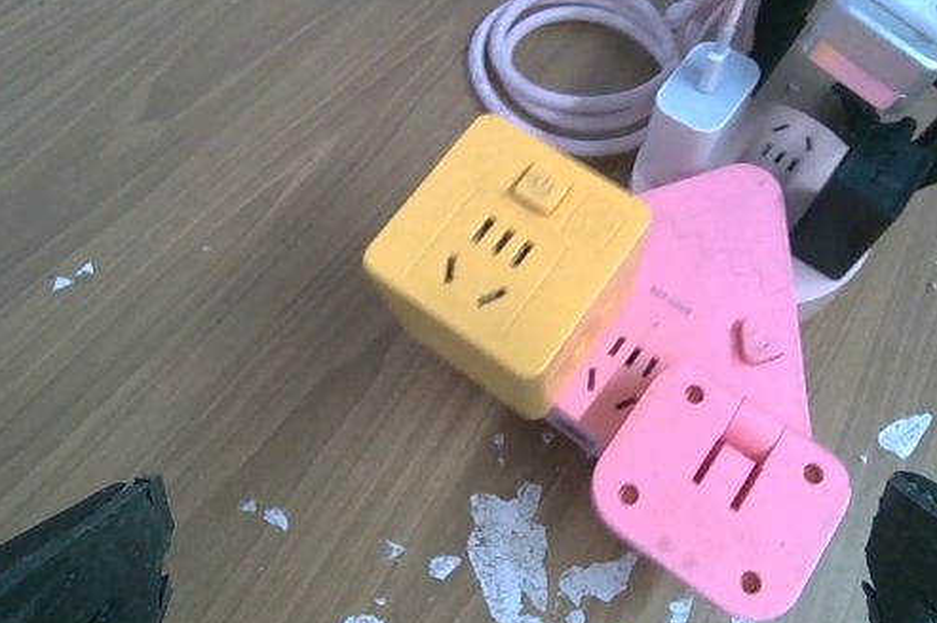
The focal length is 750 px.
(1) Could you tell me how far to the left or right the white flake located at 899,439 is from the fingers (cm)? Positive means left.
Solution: -15.5
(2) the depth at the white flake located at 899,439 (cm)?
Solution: 29.6
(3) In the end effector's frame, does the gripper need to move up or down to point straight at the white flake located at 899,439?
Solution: down
